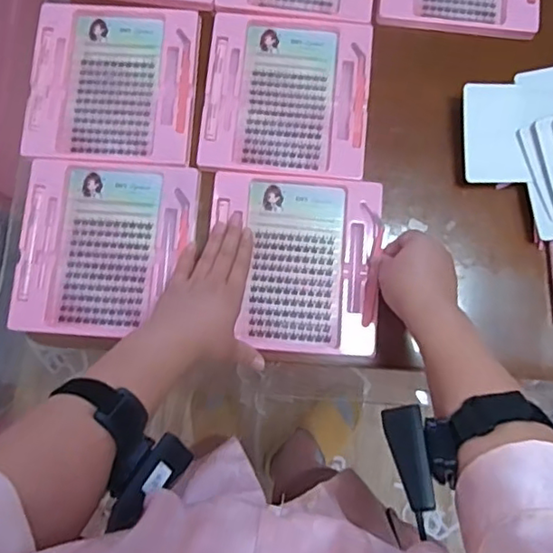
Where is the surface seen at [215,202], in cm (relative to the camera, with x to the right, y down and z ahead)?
(-6.9, -8.6, 66.0)

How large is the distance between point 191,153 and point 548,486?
0.47 meters

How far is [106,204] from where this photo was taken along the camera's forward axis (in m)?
0.68

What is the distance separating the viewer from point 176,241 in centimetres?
65.8

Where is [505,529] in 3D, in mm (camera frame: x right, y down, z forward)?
(136, 148, 370)

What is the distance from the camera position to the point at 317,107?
68.1 cm

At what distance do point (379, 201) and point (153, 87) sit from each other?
0.994 ft

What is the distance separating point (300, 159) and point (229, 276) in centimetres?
16.4

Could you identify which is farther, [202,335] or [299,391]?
[299,391]

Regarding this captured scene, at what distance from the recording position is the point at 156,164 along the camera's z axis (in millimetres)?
668

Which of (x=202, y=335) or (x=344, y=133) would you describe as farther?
(x=344, y=133)

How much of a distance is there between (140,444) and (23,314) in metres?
0.26

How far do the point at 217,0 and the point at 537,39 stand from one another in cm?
38.8

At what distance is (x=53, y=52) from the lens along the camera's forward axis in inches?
26.68

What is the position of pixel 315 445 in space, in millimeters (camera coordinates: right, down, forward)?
(86, 369, 1362)

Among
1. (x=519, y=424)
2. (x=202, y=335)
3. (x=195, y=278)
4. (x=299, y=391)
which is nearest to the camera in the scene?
(x=519, y=424)

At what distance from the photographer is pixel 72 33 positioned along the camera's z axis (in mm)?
683

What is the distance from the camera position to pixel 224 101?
2.206ft

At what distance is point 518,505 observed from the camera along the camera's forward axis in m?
0.37

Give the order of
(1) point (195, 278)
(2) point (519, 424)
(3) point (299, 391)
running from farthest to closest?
1. (3) point (299, 391)
2. (1) point (195, 278)
3. (2) point (519, 424)

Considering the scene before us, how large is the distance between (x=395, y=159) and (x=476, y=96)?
0.11m

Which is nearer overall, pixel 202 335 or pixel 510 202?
pixel 202 335

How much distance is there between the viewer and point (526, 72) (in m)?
0.66
